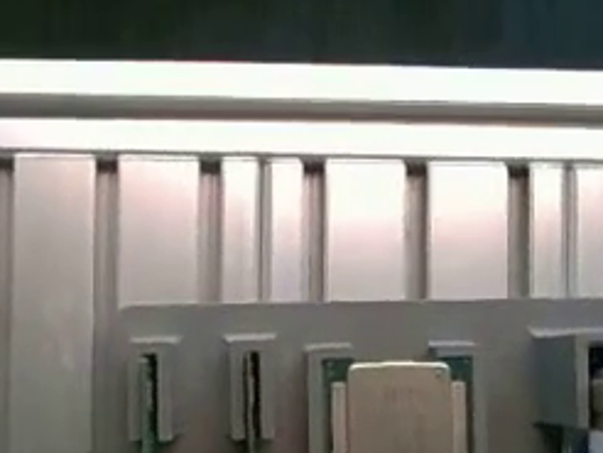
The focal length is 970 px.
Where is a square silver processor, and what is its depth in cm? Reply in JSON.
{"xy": [398, 417], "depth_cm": 34.9}
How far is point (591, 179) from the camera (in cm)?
37.6
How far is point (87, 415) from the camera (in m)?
0.367
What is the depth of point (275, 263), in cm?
37.1
